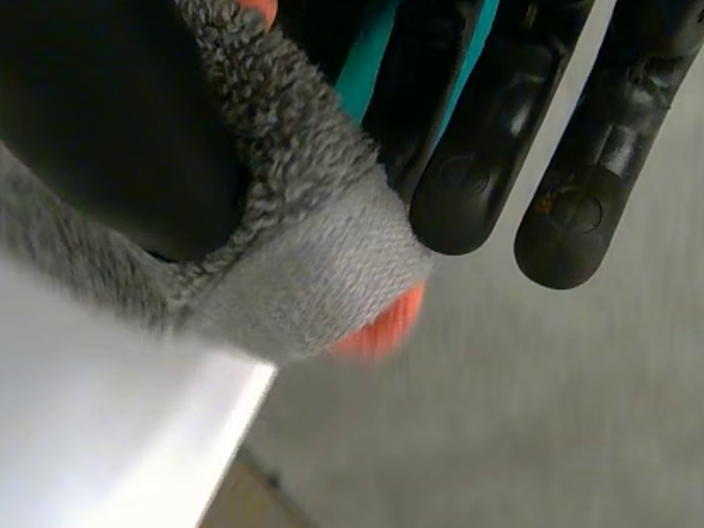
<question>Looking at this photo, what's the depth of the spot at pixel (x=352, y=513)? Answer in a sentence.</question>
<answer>The spot at pixel (x=352, y=513) has a depth from the camera of 116.0cm.</answer>
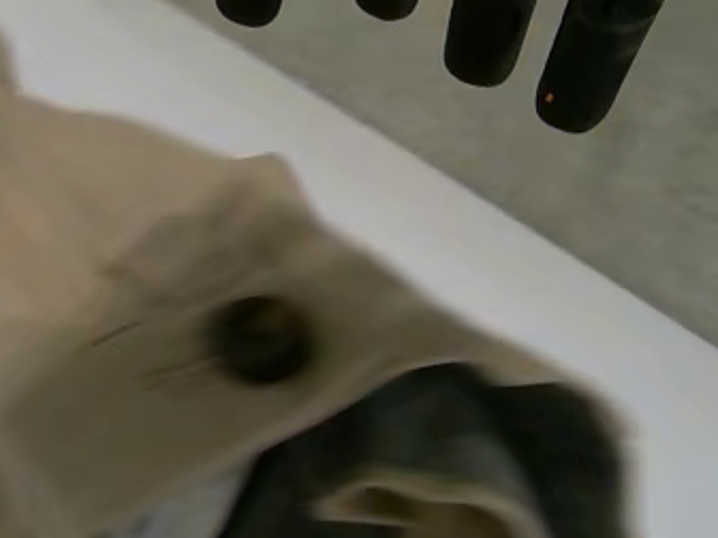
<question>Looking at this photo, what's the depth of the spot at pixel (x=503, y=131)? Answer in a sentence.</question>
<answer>The spot at pixel (x=503, y=131) has a depth from the camera of 78.4cm.</answer>
